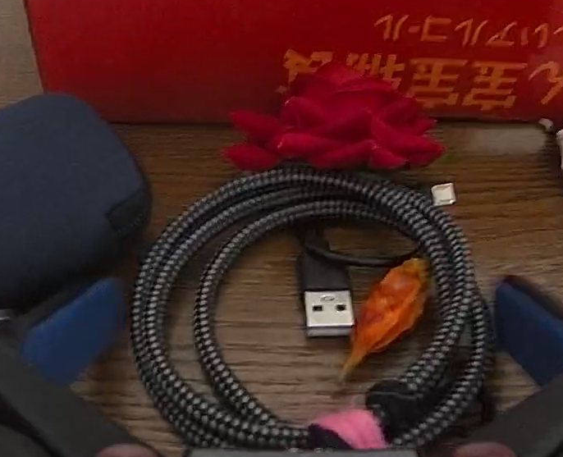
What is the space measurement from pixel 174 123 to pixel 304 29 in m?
0.064

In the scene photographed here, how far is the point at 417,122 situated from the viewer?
179 millimetres

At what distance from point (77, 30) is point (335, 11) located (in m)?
0.086

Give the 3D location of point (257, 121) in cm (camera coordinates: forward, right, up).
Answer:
(18.0, -0.7, 3.2)

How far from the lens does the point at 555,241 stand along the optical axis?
0.611 ft

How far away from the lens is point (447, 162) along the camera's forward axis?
0.694ft

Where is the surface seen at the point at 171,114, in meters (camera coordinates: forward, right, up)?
(0.218, -0.040, 0.041)

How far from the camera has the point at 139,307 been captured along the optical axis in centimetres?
15.2

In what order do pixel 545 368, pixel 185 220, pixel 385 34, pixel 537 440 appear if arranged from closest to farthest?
pixel 537 440, pixel 545 368, pixel 185 220, pixel 385 34

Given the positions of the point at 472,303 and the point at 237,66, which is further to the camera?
the point at 237,66

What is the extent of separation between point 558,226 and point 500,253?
0.026 m

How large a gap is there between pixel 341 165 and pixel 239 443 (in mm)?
82

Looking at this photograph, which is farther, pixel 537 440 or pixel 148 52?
pixel 148 52

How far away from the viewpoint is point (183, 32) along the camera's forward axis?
19.1cm

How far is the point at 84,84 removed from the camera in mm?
209

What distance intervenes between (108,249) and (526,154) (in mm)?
153

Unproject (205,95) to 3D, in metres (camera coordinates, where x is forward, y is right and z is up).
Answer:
(0.211, -0.027, 0.046)

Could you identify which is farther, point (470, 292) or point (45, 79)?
point (45, 79)

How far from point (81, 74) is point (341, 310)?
123 mm

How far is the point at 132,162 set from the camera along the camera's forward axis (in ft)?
0.544

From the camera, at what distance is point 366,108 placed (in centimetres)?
17.1

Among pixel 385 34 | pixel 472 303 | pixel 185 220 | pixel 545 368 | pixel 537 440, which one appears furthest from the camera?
pixel 385 34

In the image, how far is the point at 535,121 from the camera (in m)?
0.220
